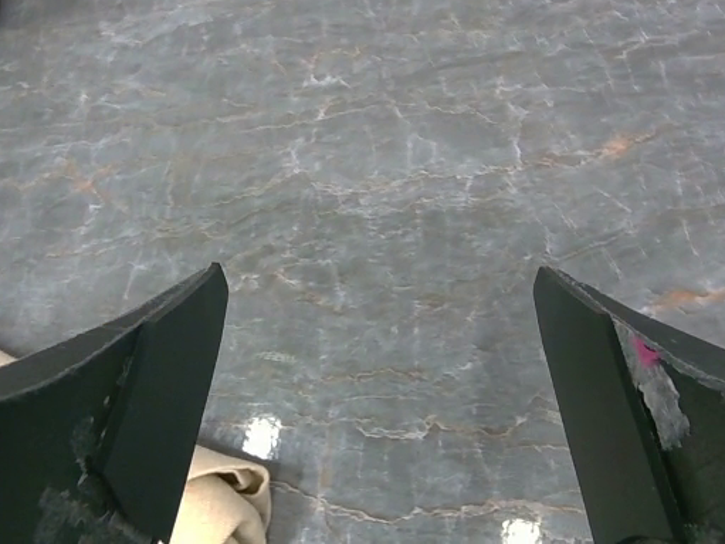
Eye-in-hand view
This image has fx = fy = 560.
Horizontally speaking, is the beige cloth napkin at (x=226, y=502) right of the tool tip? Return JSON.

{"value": false}

